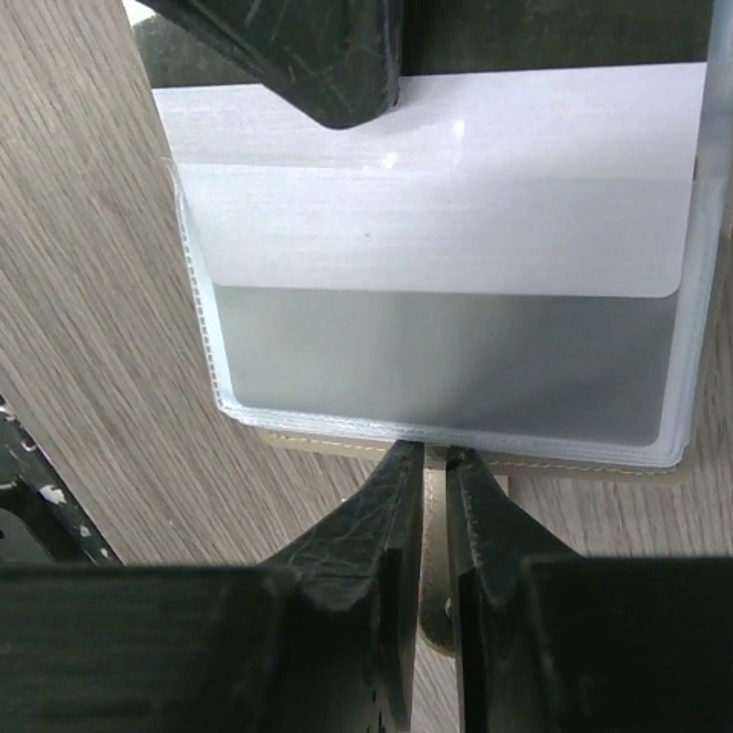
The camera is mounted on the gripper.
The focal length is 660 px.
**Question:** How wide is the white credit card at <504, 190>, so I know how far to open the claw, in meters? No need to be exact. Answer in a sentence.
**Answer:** The span of the white credit card at <504, 190> from edge to edge is 0.03 m.

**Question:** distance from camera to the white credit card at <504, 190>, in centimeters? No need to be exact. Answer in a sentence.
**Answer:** Seen from the camera, the white credit card at <504, 190> lies at a depth of 10 cm.

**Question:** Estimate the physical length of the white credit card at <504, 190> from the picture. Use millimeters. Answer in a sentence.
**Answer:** The length of the white credit card at <504, 190> is about 86 mm.

